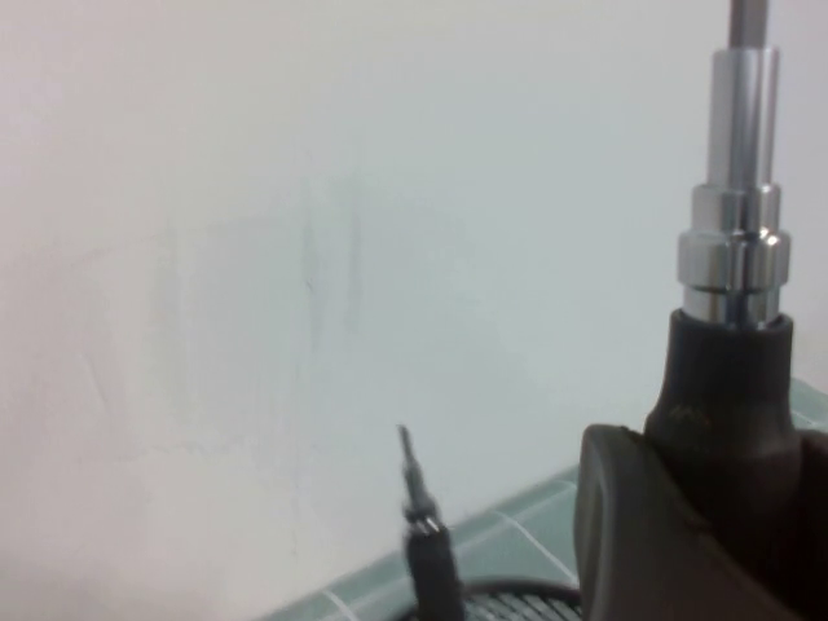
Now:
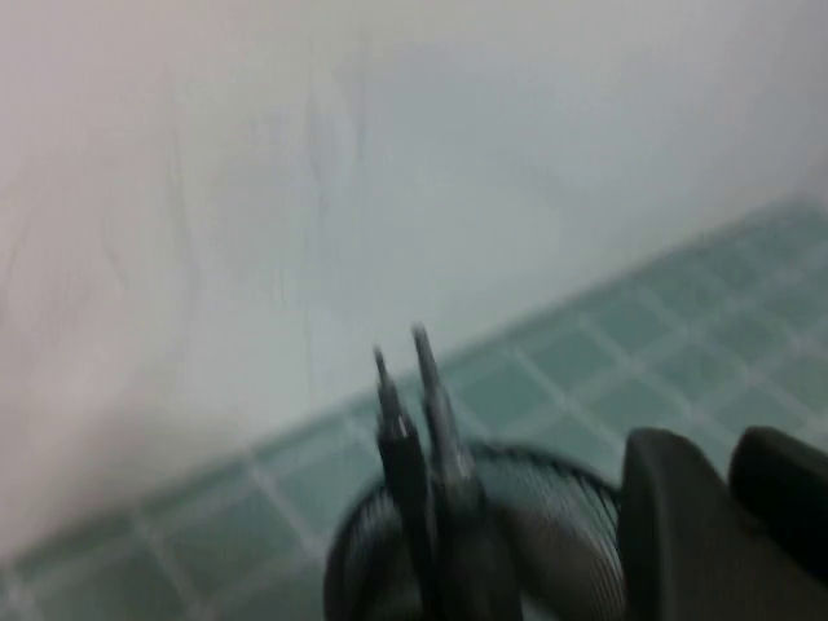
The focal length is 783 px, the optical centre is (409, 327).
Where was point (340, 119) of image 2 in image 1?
[333, 272]
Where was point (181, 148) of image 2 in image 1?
[174, 284]
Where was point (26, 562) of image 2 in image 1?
out of view
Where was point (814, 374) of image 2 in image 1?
hidden
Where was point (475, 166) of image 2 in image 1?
[461, 335]
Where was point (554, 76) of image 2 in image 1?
[534, 254]
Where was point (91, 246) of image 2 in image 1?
[66, 383]
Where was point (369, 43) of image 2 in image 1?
[363, 200]
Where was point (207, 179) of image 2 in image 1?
[196, 320]
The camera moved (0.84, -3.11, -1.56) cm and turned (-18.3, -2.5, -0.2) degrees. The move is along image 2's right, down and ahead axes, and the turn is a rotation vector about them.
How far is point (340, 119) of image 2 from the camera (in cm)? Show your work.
Match in image 1: (333, 272)
Lens distortion: small
Corrected for the turn = (333, 272) rotated by (18.3, 2.5, 0.2) degrees = (364, 6)
Shift in y = 6 - 119 = -113 px
Pixels from centre = 6 - 327 = -321 px
Depth = (focal length * move down - pixels from centre * move ahead) / shift = (783 * (-3.11) - (-321) * (-1.56)) / (-113) = (-2435.13 - 500.76) / (-113) = -2935.89 / (-113) = 26.0 cm
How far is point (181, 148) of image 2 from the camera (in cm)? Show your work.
Match in image 1: (174, 284)
Lens distortion: small
Corrected for the turn = (174, 284) rotated by (18.3, 2.5, 0.2) degrees = (196, 21)
Shift in y = 21 - 148 = -127 px
Pixels from centre = 21 - 327 = -306 px
Depth = (focal length * move down - pixels from centre * move ahead) / shift = (783 * (-3.11) - (-306) * (-1.56)) / (-127) = (-2435.13 - 477.36) / (-127) = -2912.49 / (-127) = 22.9 cm
